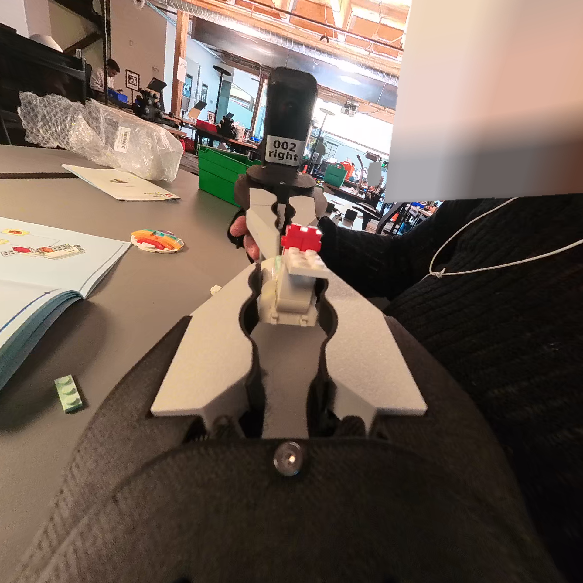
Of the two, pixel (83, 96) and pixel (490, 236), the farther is pixel (83, 96).
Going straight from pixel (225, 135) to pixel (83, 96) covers 281.3 cm.
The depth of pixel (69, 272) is 22.8 cm.
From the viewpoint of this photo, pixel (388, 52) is 443.8 cm away.
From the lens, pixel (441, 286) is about 24.9 cm away.
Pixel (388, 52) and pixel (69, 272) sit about 634.0 cm from each other.
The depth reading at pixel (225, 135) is 411.4 cm.
